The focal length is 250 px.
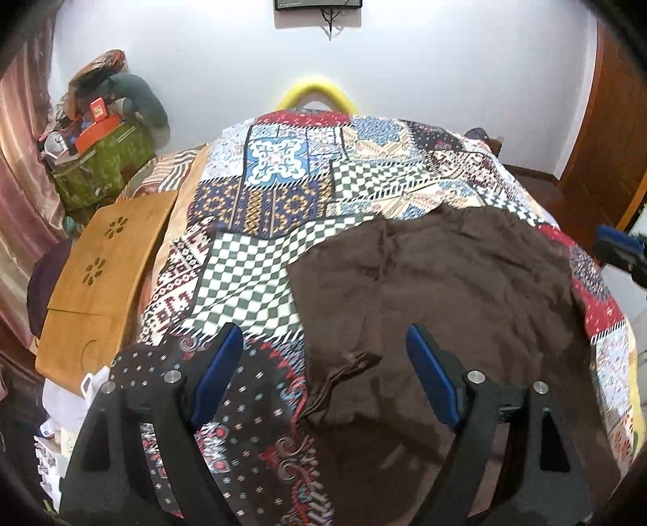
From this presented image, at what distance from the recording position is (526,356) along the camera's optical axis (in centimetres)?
17.6

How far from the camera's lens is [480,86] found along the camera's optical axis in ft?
3.270

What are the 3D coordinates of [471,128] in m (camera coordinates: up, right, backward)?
(0.857, 0.956, -1.239)

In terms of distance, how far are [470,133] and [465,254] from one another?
146.8cm

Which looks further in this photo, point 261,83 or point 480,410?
point 261,83

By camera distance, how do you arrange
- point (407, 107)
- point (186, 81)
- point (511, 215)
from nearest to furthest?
point (511, 215), point (186, 81), point (407, 107)

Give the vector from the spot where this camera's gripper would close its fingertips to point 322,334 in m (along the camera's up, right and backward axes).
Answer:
(-0.031, -0.001, -0.090)

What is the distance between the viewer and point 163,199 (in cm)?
51.4

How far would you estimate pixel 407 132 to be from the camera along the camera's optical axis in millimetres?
542

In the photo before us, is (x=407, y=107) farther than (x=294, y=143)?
Yes

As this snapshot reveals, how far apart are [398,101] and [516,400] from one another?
4.826 ft

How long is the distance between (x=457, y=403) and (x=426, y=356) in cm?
2.7

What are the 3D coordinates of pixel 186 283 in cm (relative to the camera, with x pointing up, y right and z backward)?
(-3.3, -19.7, -31.9)

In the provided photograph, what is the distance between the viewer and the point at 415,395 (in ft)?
0.553

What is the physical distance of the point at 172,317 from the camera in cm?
28.4

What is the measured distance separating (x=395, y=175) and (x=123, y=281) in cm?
56.3

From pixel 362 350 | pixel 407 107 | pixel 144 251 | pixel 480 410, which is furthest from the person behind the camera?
pixel 407 107

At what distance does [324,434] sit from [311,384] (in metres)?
0.045

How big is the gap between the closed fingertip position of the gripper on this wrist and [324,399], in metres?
0.089

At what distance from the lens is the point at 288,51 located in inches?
35.21

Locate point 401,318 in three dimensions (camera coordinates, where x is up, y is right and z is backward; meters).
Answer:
(-0.053, 0.072, -0.220)

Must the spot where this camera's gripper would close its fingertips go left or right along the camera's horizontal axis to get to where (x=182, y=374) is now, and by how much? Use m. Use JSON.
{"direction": "left", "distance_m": 0.049}

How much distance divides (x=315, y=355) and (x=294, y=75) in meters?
1.307

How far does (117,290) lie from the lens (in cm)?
34.5

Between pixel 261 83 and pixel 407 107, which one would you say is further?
pixel 407 107

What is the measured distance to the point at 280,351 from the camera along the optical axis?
0.230 metres

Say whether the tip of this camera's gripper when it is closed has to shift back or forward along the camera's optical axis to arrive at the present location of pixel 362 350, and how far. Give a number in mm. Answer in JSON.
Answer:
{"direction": "forward", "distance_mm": 77}
